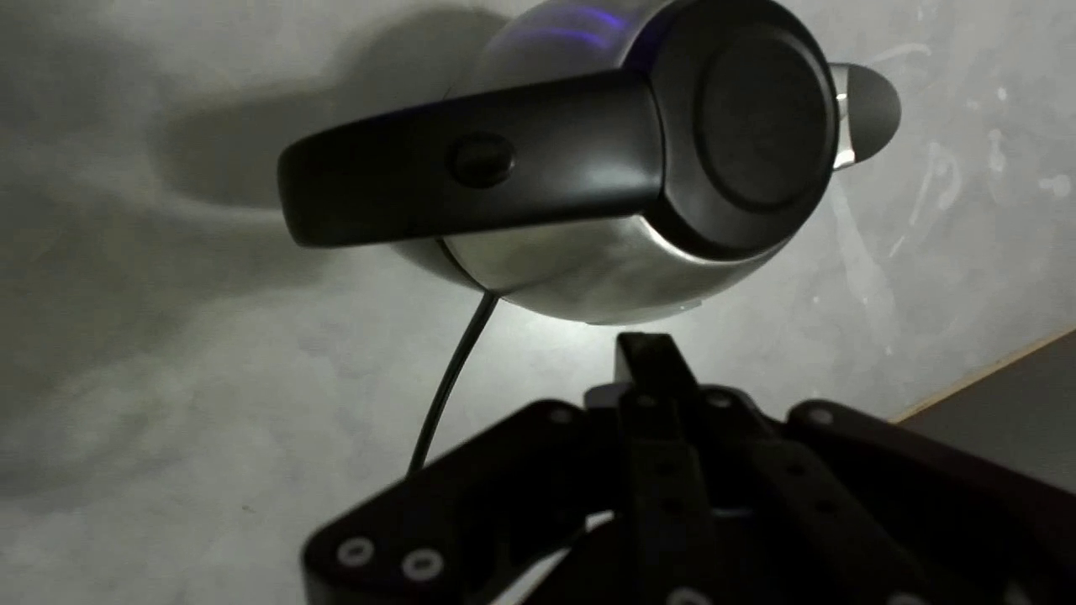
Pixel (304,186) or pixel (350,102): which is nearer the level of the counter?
pixel (350,102)

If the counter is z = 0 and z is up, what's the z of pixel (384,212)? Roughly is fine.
22 cm

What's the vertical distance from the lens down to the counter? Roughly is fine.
40 cm

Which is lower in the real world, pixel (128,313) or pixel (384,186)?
pixel (128,313)

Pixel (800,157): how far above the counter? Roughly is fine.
22 cm

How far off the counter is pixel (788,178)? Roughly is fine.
22 cm

